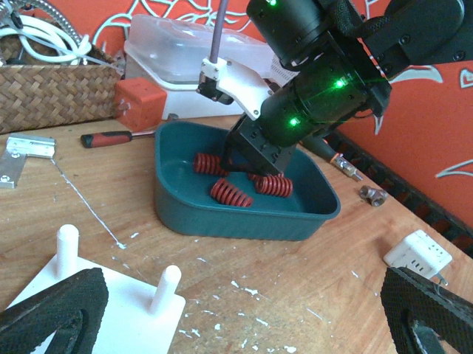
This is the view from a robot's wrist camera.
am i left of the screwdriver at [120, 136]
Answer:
Nope
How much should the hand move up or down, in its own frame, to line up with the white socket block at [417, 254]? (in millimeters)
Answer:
187 down
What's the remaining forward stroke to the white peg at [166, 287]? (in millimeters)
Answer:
82
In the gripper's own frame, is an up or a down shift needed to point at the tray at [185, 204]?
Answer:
down
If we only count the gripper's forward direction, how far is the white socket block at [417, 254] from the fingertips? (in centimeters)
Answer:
23.9
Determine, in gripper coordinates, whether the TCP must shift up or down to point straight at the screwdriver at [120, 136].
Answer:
down
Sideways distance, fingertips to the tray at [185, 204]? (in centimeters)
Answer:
5.9 to the left
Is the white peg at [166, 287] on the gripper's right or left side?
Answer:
left
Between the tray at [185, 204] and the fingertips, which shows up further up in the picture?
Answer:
The tray at [185, 204]
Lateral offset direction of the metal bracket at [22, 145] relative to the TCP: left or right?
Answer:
left
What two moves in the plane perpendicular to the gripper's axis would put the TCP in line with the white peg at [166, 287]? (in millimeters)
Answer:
56 to the left, 89 down
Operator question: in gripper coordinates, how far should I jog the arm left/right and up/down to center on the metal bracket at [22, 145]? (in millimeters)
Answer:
254 to the left, 33 down
